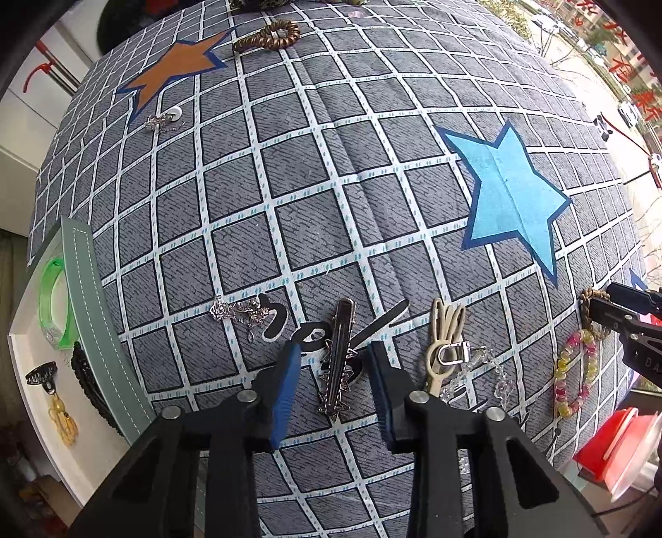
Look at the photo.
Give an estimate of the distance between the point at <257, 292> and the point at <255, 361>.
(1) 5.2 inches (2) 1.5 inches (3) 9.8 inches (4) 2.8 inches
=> 2
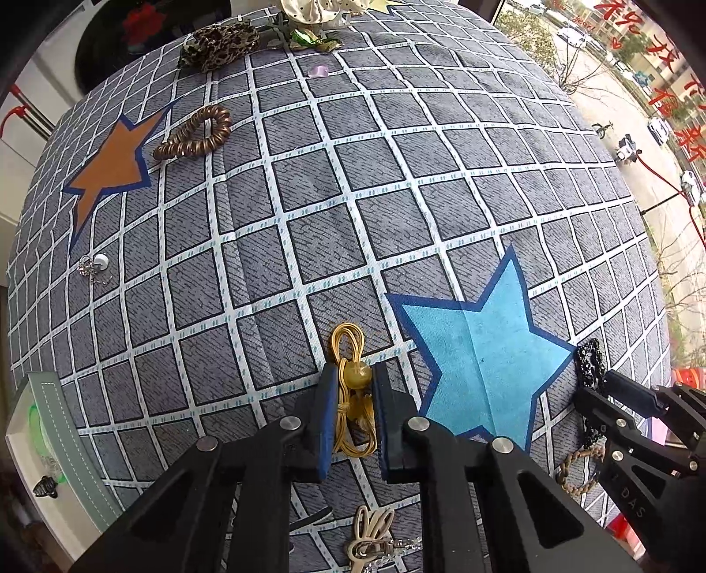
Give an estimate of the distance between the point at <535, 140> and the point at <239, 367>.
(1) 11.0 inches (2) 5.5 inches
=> 1
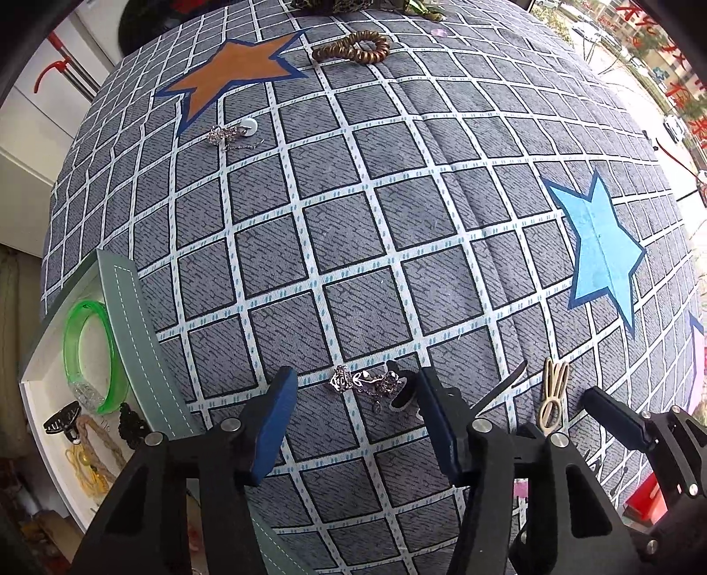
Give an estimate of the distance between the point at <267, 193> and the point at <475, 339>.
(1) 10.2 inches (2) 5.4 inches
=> 2
